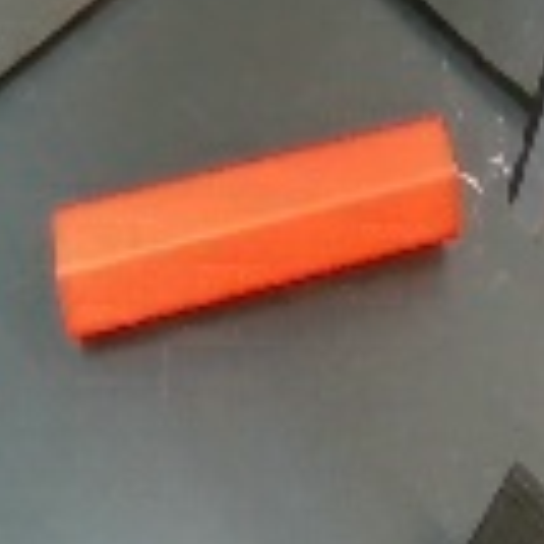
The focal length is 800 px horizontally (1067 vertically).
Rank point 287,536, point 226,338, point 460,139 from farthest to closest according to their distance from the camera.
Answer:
point 460,139, point 226,338, point 287,536

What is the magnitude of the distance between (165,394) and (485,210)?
0.469 feet

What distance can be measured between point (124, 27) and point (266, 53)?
0.070 meters

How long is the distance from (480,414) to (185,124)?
0.157 metres

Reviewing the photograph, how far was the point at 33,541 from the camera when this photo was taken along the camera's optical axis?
28.8cm

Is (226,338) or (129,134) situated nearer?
(226,338)

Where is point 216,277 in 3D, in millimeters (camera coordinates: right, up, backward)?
(-20, -1, -297)

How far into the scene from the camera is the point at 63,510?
0.292 meters

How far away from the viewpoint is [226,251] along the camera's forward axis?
0.293 m

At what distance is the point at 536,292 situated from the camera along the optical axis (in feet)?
1.043

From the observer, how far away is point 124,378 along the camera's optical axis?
31.0cm

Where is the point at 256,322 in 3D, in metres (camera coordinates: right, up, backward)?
(-0.006, -0.014, -0.317)

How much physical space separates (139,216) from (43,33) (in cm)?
11.5

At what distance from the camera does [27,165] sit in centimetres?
35.0

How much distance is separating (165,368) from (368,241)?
0.086 metres

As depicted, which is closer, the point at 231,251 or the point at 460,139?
the point at 231,251

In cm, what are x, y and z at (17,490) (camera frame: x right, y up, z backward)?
(-9.0, -5.7, -29.5)

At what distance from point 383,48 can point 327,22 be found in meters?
0.029

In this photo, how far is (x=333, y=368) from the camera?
1.012 feet

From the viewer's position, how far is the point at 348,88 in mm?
361

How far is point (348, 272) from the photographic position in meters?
0.325

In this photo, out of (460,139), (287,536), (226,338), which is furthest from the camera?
(460,139)

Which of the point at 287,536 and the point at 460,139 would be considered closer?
the point at 287,536
